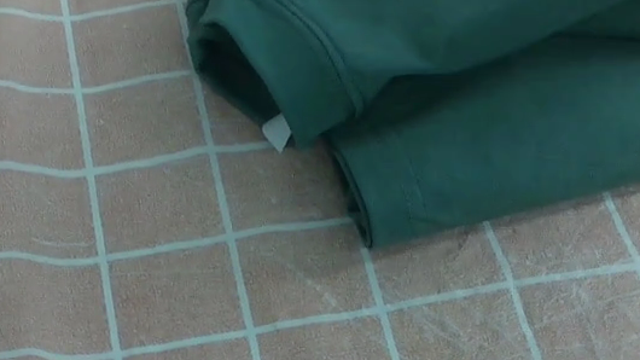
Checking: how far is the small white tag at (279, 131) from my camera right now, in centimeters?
Its depth is about 43cm.

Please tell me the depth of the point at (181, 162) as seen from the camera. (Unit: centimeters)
42cm.

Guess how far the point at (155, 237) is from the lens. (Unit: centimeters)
The point at (155, 237) sits about 40cm away.

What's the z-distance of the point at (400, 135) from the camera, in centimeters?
Around 40cm.

